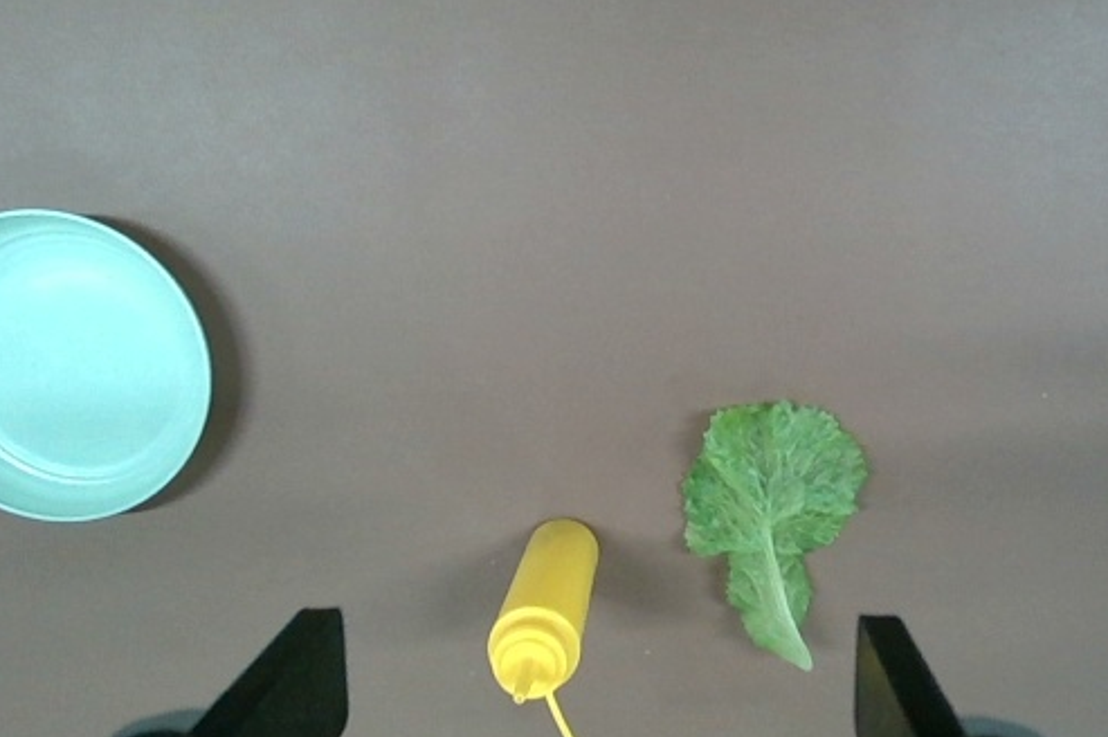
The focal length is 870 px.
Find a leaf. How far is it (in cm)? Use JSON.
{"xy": [778, 472], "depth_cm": 55.3}
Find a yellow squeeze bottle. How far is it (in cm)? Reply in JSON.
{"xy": [533, 645], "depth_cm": 42.9}
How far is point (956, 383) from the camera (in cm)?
56.1
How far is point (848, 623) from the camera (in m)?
0.586
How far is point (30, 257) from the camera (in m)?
0.545
